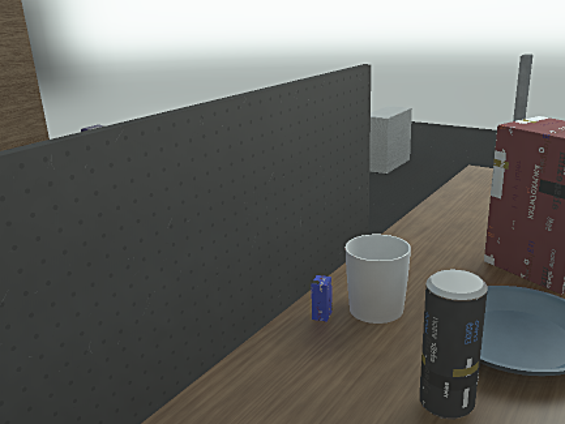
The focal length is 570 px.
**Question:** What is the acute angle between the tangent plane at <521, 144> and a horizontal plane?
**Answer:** approx. 90 degrees

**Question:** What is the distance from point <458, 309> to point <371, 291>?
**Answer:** approx. 196 millimeters

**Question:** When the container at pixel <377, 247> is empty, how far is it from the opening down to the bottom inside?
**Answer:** approx. 83 millimeters

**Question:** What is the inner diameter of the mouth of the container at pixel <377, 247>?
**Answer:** approx. 75 millimeters

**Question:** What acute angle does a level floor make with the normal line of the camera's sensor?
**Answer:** approx. 21 degrees

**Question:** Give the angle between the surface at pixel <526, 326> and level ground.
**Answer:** approx. 0 degrees

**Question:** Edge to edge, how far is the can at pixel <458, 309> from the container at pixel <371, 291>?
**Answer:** approx. 122 millimeters

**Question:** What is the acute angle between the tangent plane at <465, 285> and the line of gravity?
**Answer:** approx. 90 degrees

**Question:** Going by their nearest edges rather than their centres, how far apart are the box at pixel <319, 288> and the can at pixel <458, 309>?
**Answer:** approx. 164 millimeters

